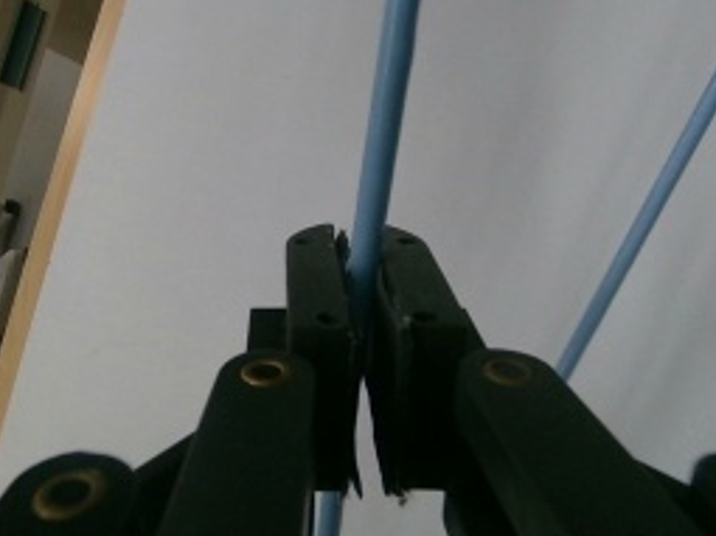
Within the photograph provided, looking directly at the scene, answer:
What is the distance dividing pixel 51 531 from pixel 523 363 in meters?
0.054

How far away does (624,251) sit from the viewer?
0.183 meters

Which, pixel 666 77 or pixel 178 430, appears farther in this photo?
pixel 178 430

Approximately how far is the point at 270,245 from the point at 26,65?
1369 millimetres

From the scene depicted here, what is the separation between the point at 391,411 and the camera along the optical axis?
85 mm

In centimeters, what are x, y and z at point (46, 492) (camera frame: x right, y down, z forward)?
(-2.9, 2.1, 5.4)

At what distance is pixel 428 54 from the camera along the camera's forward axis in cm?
24.6

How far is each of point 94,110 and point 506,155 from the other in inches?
13.22

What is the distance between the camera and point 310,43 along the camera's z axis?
29.4cm

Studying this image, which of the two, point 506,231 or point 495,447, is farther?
point 506,231

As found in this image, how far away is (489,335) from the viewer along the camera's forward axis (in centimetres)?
20.5

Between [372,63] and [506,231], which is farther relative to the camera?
[372,63]

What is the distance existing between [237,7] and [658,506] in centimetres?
34.7

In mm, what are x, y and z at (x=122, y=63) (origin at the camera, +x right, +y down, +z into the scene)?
(-171, -149, 419)

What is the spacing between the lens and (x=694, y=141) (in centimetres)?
17.9

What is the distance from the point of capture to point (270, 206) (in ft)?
0.931

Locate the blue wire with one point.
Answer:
(388, 116)

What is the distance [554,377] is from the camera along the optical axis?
0.243ft
